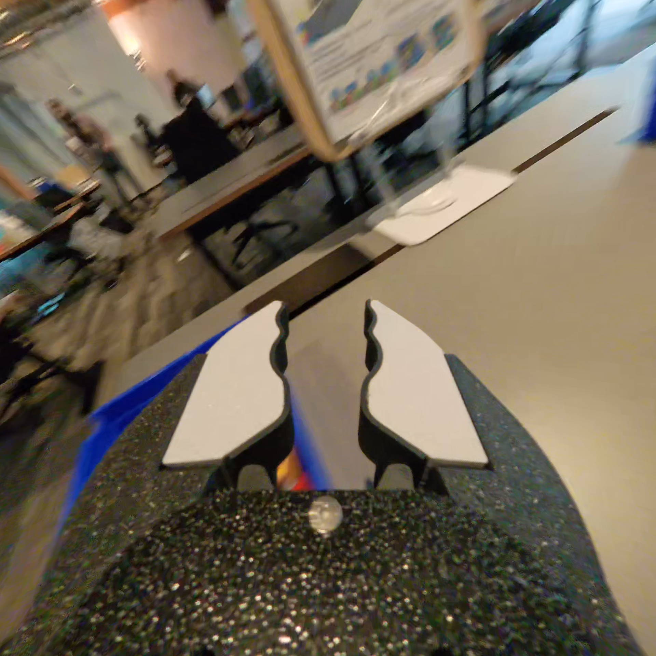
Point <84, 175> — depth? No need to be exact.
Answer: It's 168 inches away.
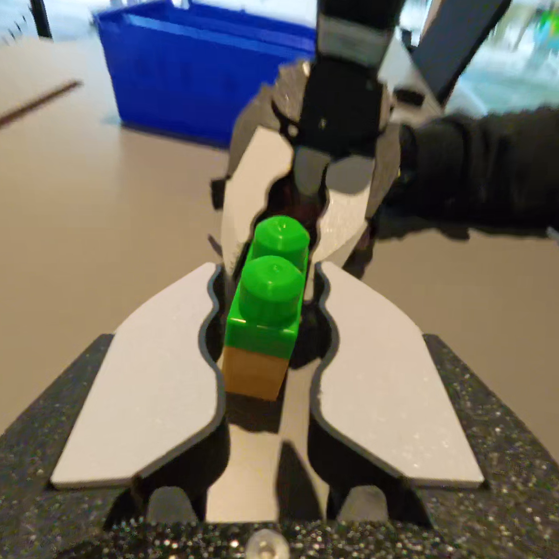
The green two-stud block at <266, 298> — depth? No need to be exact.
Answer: It's 6 inches away.
